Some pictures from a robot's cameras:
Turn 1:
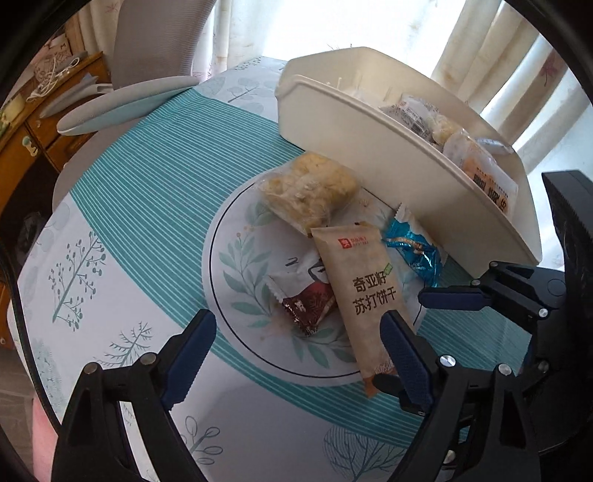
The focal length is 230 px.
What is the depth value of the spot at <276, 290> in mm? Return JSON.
{"answer_mm": 159}
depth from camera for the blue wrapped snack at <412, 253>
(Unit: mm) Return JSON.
{"answer_mm": 180}
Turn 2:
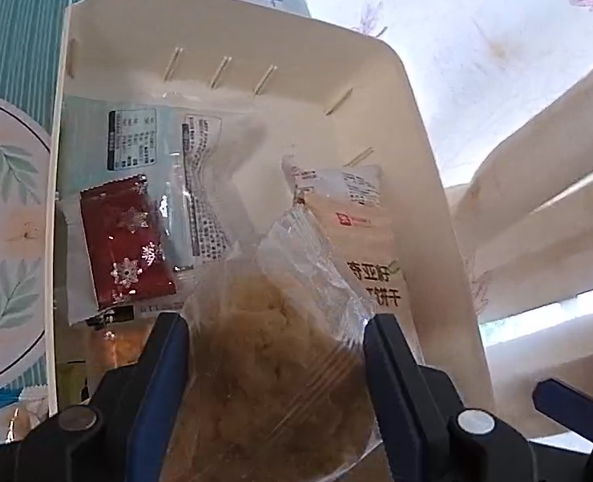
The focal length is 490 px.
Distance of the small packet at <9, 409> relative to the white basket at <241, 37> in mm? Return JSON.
{"answer_mm": 278}
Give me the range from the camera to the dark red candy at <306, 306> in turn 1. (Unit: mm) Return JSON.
{"answer_mm": 156}
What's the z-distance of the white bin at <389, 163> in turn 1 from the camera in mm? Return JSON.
{"answer_mm": 173}
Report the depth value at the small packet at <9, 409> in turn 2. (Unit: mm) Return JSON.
{"answer_mm": 202}
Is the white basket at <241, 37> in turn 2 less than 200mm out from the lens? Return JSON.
{"answer": false}
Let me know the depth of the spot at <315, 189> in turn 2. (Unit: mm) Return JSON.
{"answer_mm": 315}
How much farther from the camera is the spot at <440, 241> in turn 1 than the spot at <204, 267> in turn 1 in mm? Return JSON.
{"answer_mm": 29}
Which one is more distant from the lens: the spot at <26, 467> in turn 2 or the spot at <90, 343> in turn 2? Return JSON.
{"answer": "spot at <90, 343> in turn 2"}
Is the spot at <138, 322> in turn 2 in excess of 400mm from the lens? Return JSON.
{"answer": false}
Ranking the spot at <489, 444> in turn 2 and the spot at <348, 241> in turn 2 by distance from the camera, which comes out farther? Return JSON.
{"answer": "spot at <348, 241> in turn 2"}
